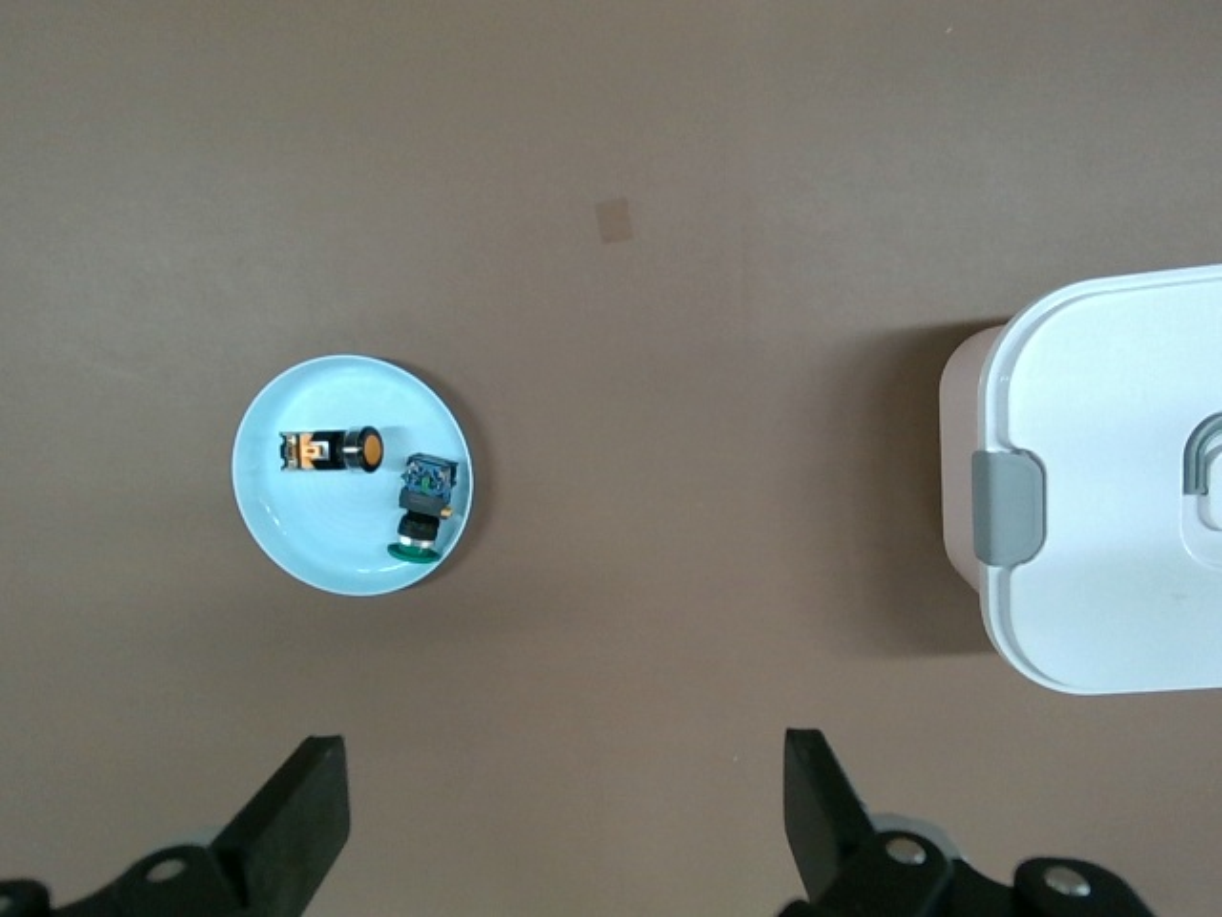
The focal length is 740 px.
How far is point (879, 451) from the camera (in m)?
0.56
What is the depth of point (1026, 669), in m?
0.43
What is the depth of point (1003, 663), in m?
0.58
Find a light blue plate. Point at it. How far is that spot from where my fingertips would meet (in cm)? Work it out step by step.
Where the fingertips would meet: at (570, 746), depth: about 16.4 cm
Light blue plate: at (325, 524), depth: about 58.3 cm
Forward = object depth - fingertip depth = 58.3 - 16.4 = 41.9 cm
Right of the fingertips: about -22.0 cm
Down from the fingertips: about -1.7 cm
Straight-line distance = sqrt(forward^2 + right^2 + down^2) = sqrt(41.9^2 + (-22.0)^2 + (-1.7)^2) = 47.4 cm
